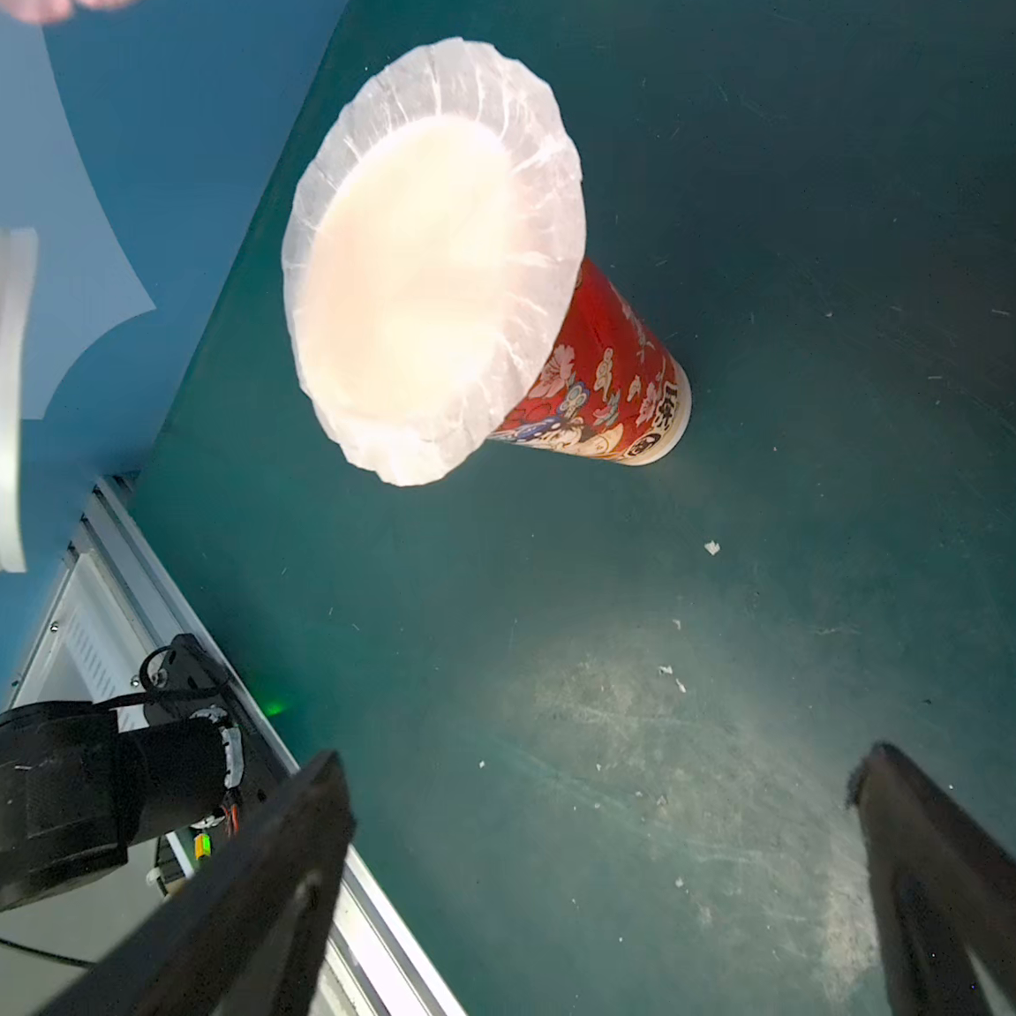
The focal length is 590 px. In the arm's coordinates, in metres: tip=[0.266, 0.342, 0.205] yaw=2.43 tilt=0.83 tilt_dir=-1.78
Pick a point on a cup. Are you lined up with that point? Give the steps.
Cup: at (604, 370)
Where the gripper would land if lowered straight down: (794, 693)
Error right in the image ≈ -0.037 m
Error up in the image ≈ 0.108 m
Image right, in the arm's axes = (cos(yaw), sin(yaw)) = (cos(2.43), sin(2.43)) = (-0.757, 0.653)
Image up, in the arm's axes = (-sin(yaw), cos(yaw)) = (-0.653, -0.757)
Move = error right × image right + error up × image up = -0.037 × (-0.757, 0.653) + 0.108 × (-0.653, -0.757) = (-0.043, -0.106) m
Target = tip + move = (0.266, 0.342) + (-0.043, -0.106) = (0.223, 0.236) m
Distance to move = √((-0.043)² + (-0.106)²) = 0.114 m
Lined up (within 0.02 m)? 0.114 ≥ 0.02, so no
